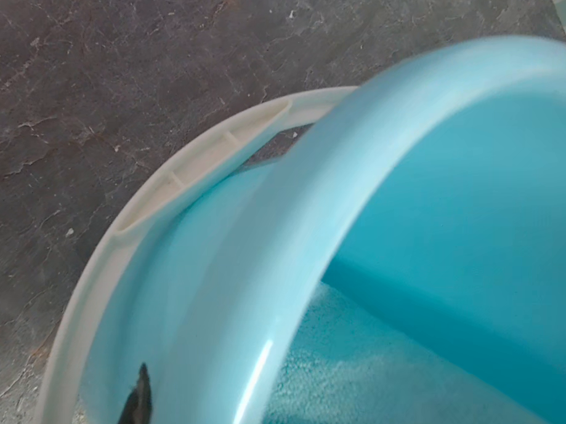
**Question:** Given the spot at pixel (240,259) and the spot at pixel (217,59), return the one farther from the camera.
**Answer:** That's the spot at pixel (217,59).

